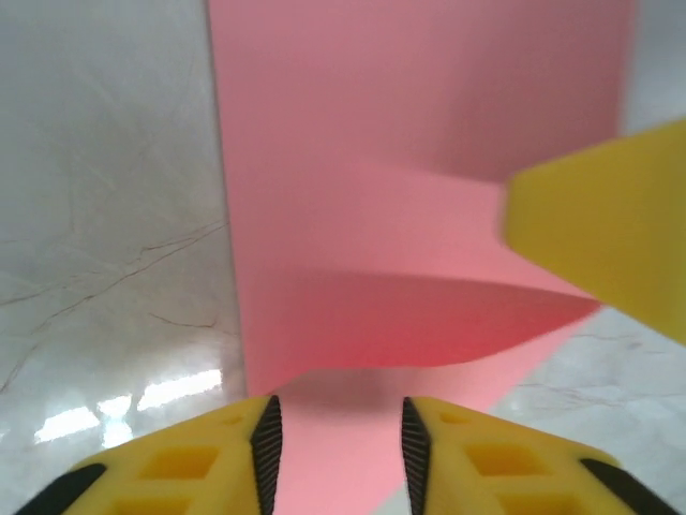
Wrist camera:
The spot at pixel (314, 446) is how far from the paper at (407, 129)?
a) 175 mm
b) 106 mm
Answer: b
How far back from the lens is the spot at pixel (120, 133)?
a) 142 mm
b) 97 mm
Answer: b
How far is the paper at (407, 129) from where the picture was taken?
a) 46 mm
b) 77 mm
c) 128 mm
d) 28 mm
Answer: c
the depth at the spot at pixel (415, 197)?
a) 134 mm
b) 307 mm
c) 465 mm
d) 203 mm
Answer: a
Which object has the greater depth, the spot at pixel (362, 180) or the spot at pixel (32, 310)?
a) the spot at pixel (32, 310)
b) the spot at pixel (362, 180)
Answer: b
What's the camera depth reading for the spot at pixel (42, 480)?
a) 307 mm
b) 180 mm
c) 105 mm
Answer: c
